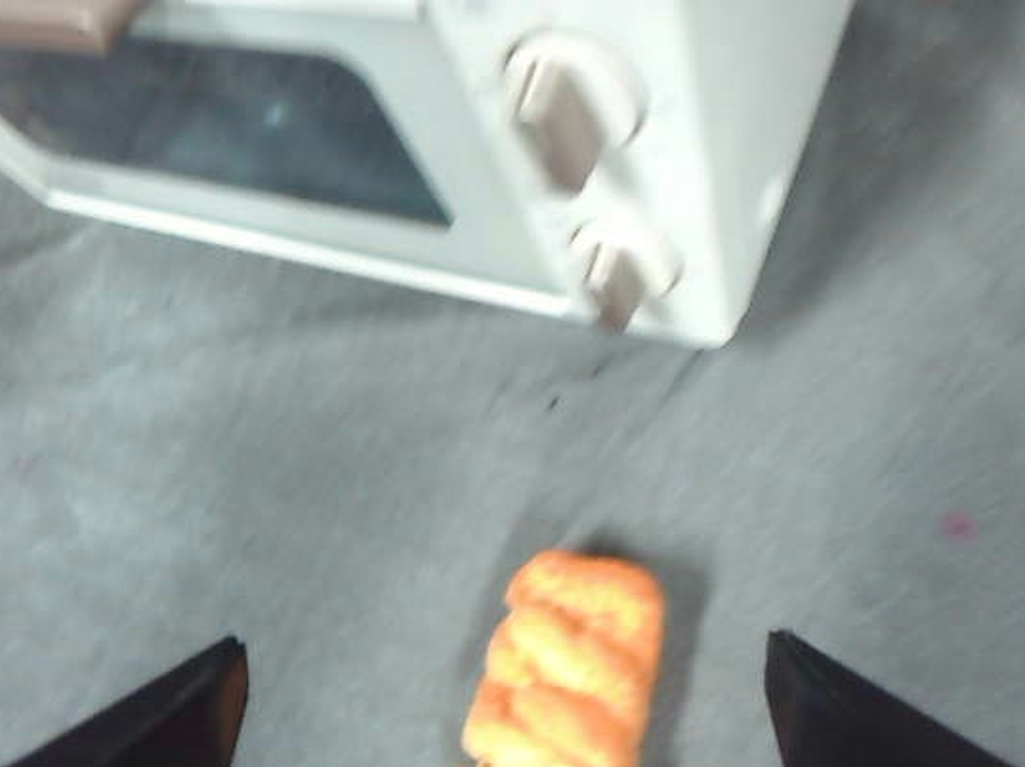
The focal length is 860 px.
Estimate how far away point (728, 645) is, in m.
0.306
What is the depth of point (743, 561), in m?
0.315
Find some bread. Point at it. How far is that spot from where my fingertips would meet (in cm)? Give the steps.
Where the fingertips would meet: at (512, 661), depth ≈ 12.3 cm
Bread: at (556, 724), depth ≈ 27.3 cm
Ahead = object depth - fingertip depth = 27.3 - 12.3 = 15.0 cm
Right of the fingertips ≈ 1.5 cm
Down from the fingertips ≈ 5.6 cm
Distance = √(ahead² + right² + down²) = √(15.0² + 1.5² + 5.6²) = 16.1 cm
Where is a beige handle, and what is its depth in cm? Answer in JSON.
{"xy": [60, 29], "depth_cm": 22.8}
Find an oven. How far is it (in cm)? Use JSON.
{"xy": [581, 161], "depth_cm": 21.7}
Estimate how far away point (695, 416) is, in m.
0.340
